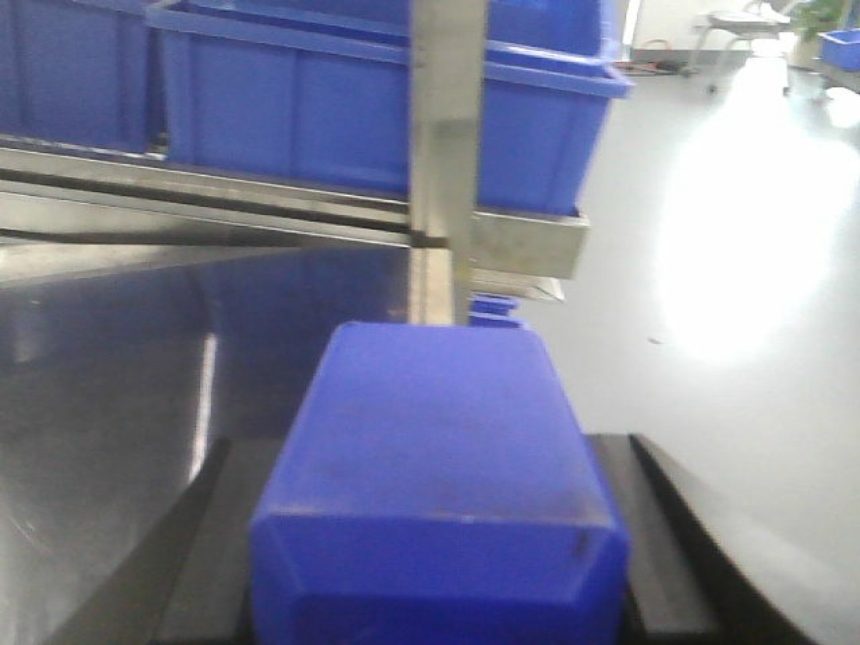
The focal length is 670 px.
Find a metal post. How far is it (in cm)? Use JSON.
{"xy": [449, 27], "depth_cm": 58.1}
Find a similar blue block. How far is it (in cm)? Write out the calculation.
Position in the image: (437, 509)
Opposite edges: (268, 484), (605, 484)
Span in pixels = 605 - 268 = 337 px
Physical span ≈ 3.9 cm
Distance = focal length * physical span / span in pixels = 670 * 3.9 / 337 = 7.8 cm
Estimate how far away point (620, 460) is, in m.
0.113
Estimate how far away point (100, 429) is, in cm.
42.2
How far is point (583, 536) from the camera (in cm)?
6.9
